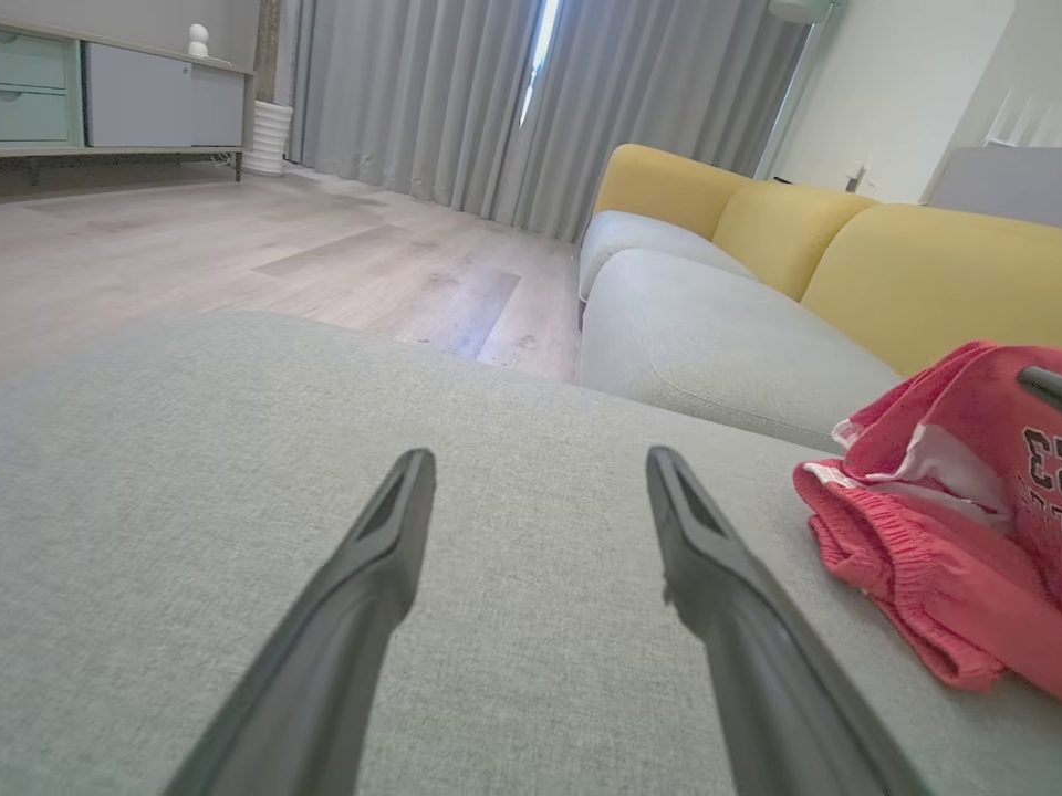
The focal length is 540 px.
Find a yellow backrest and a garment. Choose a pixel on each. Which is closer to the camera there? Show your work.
Yellow backrest: pixel (780, 224), depth ≈ 190.8 cm
Garment: pixel (986, 523), depth ≈ 27.3 cm
Comparison: 27.3 < 190.8
Answer: garment
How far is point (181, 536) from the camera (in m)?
0.215
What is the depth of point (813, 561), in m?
0.301
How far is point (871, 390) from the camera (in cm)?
76.6
